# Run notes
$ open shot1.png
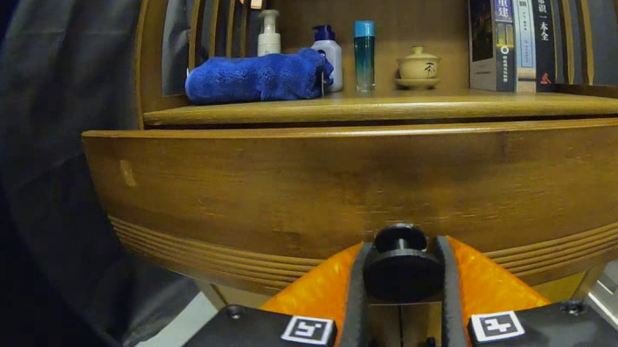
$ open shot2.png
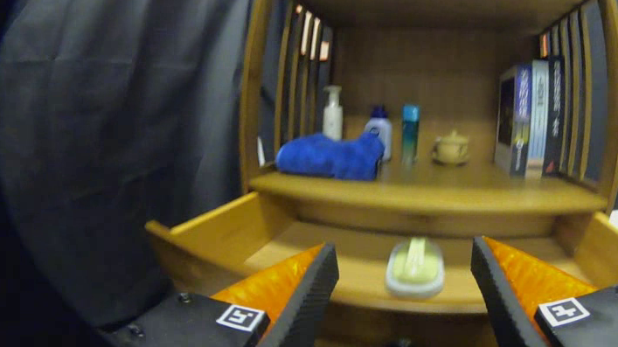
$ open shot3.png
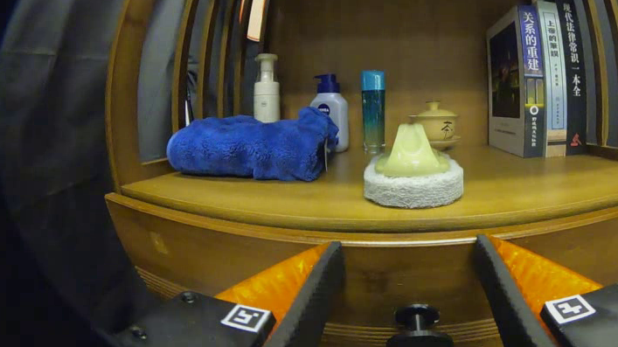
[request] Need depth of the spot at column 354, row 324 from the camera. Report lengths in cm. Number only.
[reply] 18.6
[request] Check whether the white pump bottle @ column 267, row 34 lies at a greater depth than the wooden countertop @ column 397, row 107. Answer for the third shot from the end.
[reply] Yep.
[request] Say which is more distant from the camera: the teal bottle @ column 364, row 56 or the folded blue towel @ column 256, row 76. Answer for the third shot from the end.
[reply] teal bottle
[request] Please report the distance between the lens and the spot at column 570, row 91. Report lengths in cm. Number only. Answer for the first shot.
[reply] 27.3
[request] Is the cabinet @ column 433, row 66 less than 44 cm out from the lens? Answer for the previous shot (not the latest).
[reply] Nope.
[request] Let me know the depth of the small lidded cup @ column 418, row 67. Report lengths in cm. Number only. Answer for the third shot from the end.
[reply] 45.8
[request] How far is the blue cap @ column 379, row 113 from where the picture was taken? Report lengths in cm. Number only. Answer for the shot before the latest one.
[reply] 65.9
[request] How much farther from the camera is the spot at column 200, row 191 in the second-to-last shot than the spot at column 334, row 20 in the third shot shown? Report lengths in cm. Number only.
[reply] 71.7
